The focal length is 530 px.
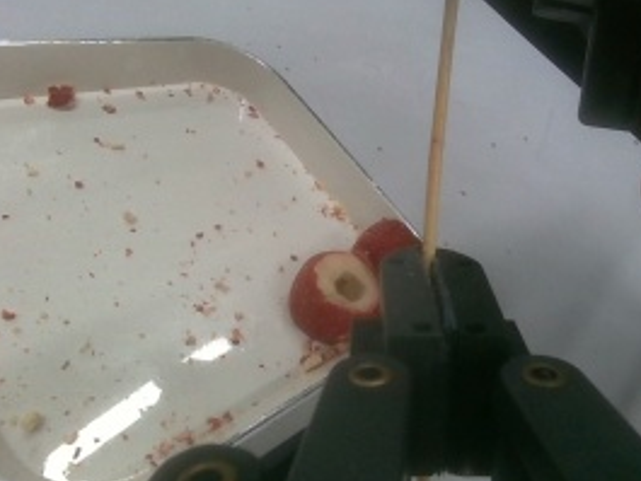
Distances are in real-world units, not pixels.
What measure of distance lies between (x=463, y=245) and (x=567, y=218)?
95mm

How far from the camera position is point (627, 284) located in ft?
0.905

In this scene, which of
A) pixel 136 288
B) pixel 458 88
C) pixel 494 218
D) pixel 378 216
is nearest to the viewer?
pixel 136 288

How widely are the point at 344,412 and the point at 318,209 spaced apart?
0.154m

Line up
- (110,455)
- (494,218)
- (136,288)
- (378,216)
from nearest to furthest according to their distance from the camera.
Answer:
(110,455)
(136,288)
(378,216)
(494,218)

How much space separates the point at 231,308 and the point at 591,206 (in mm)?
248

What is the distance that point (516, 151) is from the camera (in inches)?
12.53

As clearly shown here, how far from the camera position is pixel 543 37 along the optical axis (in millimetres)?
480

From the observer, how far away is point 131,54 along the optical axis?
0.688 ft

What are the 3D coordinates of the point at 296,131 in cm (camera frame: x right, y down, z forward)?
(-1.0, -4.6, 22.9)

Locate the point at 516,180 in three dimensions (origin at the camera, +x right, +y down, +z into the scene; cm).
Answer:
(11.5, -3.5, 29.8)

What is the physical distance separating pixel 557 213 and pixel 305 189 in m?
0.161

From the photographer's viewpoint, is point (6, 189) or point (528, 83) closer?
point (6, 189)

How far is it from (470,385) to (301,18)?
0.933 ft

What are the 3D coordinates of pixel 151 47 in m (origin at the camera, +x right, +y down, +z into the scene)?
(-0.065, -0.075, 0.214)

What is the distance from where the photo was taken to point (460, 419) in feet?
0.248

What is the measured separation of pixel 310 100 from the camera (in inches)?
10.44

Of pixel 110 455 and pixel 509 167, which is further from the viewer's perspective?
pixel 509 167

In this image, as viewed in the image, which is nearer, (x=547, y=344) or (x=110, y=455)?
(x=110, y=455)

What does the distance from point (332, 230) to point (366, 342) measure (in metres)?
0.129

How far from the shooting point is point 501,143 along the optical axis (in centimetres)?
31.6

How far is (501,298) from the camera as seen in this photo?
0.228 metres

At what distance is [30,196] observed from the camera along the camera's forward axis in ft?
0.552
